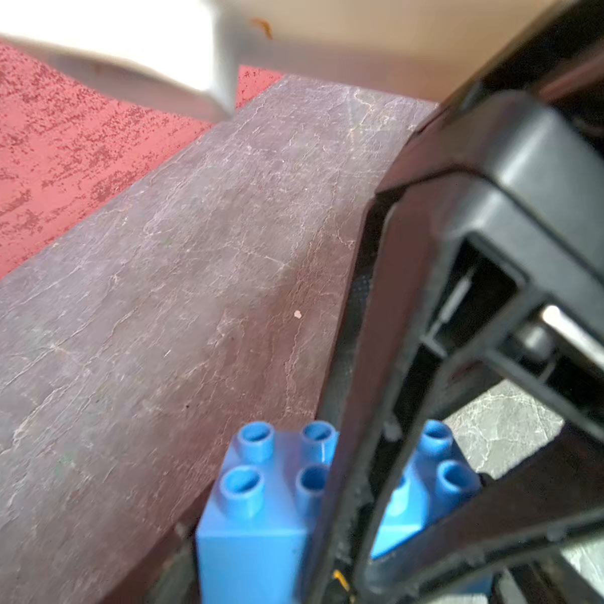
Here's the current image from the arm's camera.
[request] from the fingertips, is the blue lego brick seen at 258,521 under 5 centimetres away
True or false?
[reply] true
